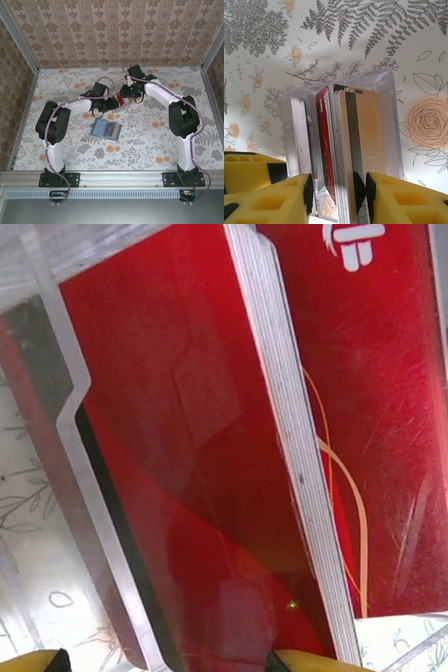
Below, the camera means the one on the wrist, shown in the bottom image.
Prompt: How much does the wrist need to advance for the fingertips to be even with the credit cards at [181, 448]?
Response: 0.5cm.

